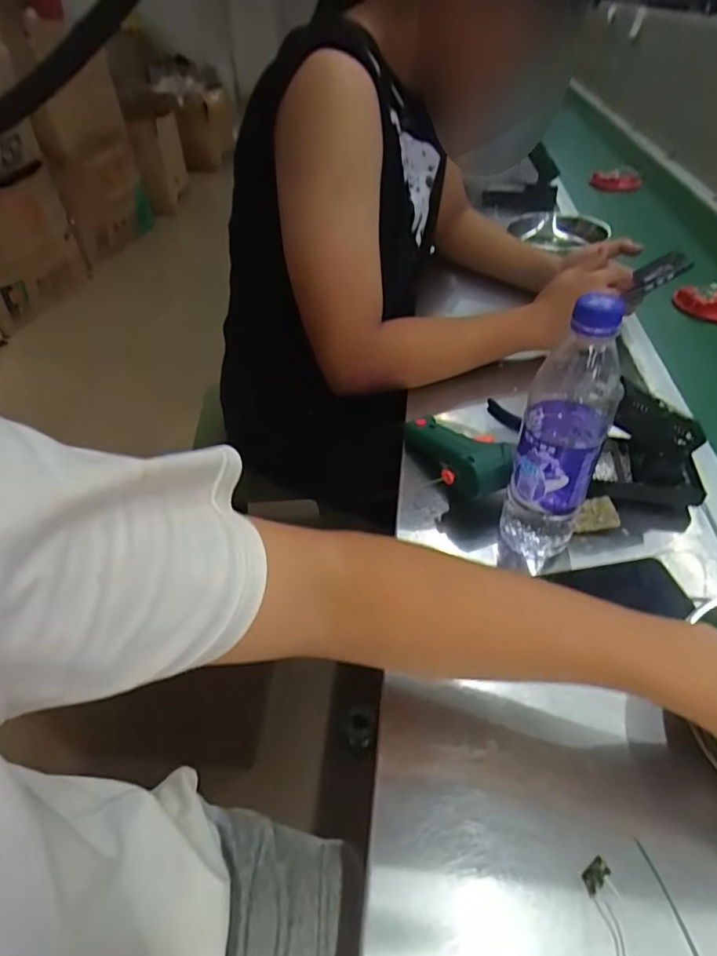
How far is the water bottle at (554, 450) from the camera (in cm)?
43.9
